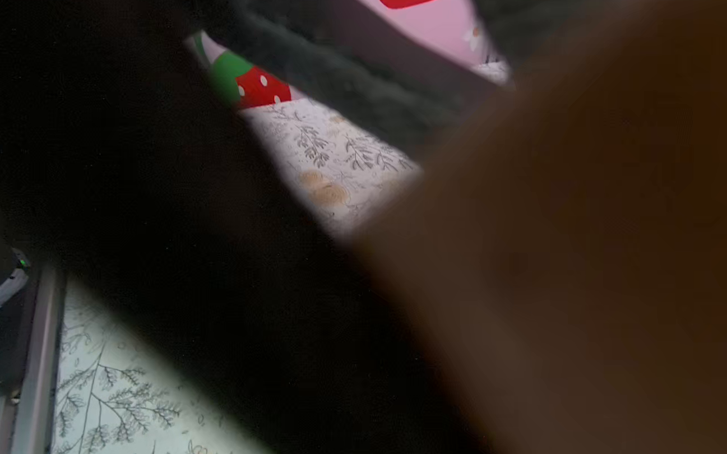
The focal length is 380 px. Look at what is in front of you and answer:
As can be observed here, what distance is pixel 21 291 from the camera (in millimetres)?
317

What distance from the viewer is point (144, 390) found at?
0.844 feet

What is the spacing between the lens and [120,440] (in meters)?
0.23

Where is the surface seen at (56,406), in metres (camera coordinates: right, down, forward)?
(-0.190, 0.106, 0.253)

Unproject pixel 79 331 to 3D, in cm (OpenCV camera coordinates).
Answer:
(-20.5, 7.2, 29.5)

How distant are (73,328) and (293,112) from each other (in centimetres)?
36.8

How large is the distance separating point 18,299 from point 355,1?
1.211 feet

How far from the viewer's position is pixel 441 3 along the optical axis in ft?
2.26

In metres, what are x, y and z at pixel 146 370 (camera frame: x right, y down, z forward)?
(-0.145, 0.091, 0.269)

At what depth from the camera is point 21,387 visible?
0.26m

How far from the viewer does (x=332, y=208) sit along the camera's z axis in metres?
0.40

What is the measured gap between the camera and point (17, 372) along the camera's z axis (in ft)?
0.87

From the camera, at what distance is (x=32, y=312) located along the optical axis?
1.004 ft

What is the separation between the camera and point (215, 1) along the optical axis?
6.8 centimetres

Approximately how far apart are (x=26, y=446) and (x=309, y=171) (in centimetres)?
30.9
